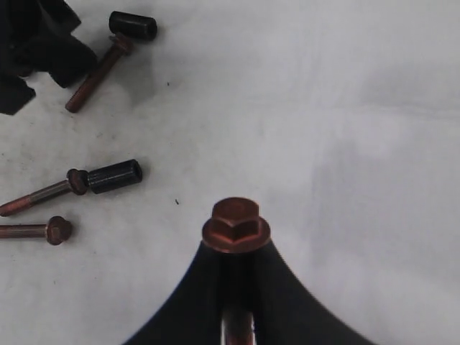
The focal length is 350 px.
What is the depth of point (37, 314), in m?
0.25
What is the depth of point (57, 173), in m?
0.27
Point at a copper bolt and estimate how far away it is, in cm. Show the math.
Location: (236, 224)
Opposite edges: (236, 197), (236, 254)
Apparent size = 254 − 197 = 57 px
Actual size ≈ 1.6 cm
Distance = focal length × actual size ÷ apparent size = 350 × 1.6 ÷ 57 = 9.8 cm
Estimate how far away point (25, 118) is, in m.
0.28
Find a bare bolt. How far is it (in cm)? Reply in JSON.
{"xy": [37, 231], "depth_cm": 25.0}
